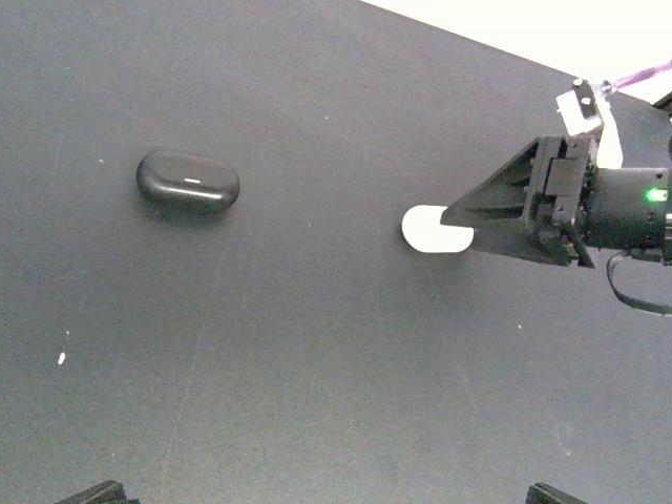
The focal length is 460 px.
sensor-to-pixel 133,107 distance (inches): 12.9
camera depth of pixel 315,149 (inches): 15.1
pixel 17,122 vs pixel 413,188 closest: pixel 17,122
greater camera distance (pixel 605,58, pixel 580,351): pixel 605,58
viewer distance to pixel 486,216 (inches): 13.5
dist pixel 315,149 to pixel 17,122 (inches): 8.3
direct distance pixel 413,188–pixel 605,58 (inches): 19.5
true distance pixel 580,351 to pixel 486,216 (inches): 6.8
